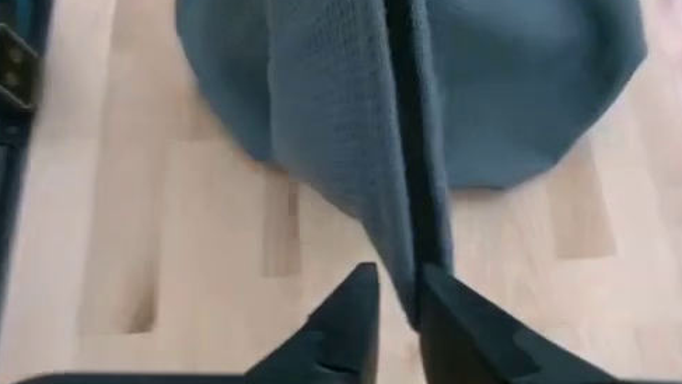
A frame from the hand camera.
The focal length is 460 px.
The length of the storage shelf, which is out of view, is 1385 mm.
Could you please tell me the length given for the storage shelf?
The length given for the storage shelf is 1385 mm.
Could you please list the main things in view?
In view are a piece of fabric, the gripper's fingers, a wooden surface and part of a dark object at the left edge.
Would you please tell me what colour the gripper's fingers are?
The gripper's fingers are black.
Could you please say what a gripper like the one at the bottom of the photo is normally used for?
It is normally used for grasping, holding and moving objects.
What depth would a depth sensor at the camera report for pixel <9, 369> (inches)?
10.5 inches
